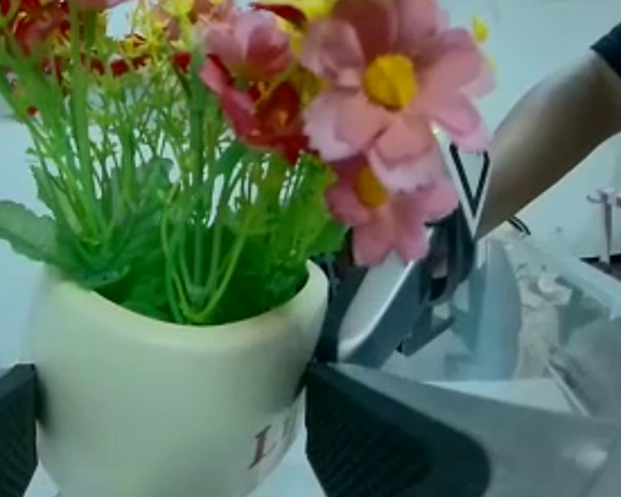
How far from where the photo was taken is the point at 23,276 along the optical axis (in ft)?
1.914

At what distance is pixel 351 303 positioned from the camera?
14.5cm

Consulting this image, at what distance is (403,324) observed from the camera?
0.163m

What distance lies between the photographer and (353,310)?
0.144 m

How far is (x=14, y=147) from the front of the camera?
549mm

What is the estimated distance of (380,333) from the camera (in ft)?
0.485

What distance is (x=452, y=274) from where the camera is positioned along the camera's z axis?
19.2 centimetres

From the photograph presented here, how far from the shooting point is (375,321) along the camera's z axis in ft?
0.473

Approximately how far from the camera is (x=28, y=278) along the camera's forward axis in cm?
59.0
